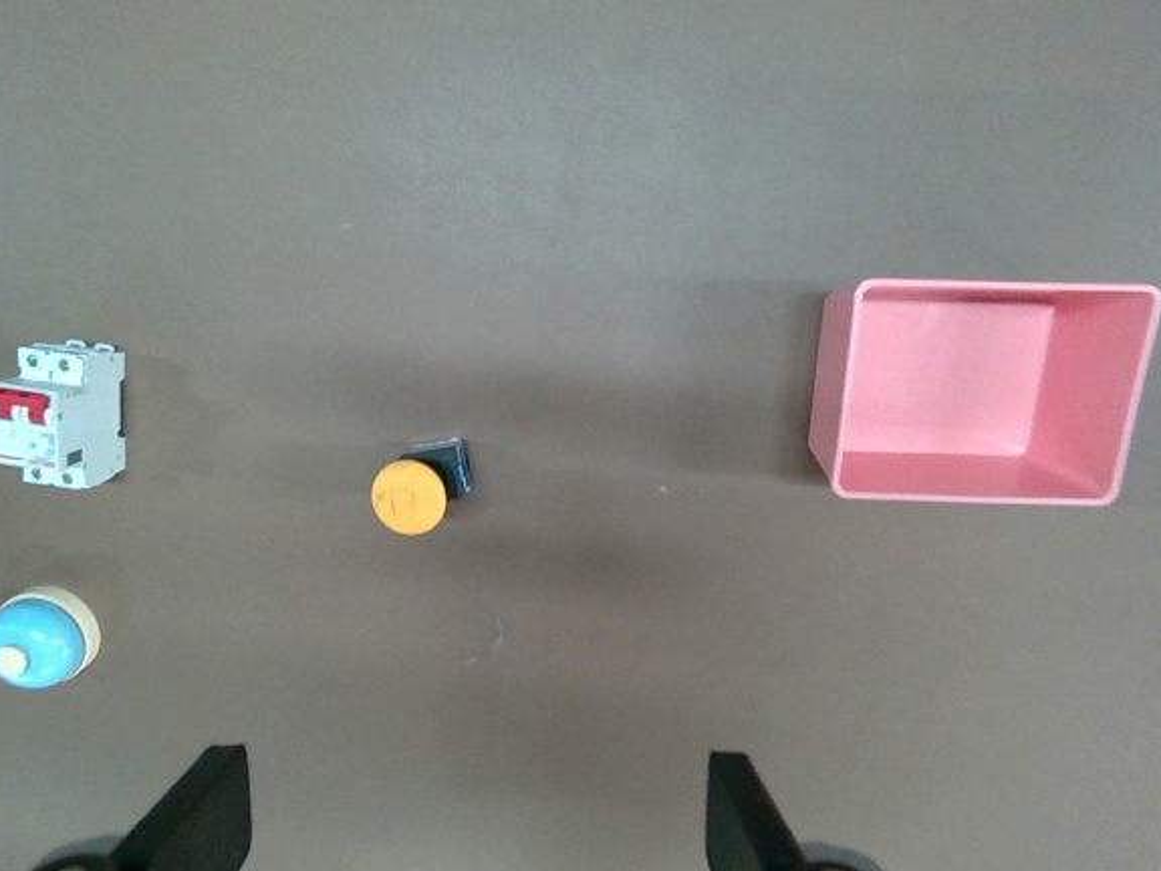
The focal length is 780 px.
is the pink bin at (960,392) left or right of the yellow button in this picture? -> right
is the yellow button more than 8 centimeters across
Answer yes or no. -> no
